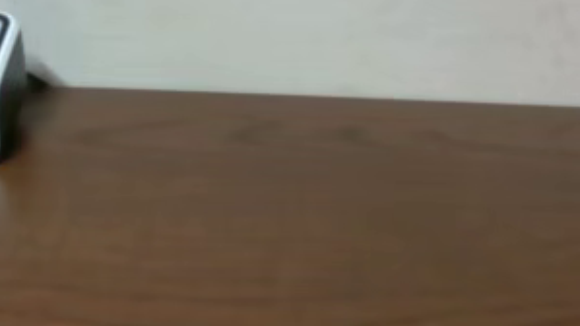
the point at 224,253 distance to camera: 39 cm
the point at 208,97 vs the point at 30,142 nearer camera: the point at 30,142
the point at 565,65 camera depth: 63 cm
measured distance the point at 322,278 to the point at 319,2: 29 cm
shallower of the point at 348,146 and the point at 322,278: the point at 322,278
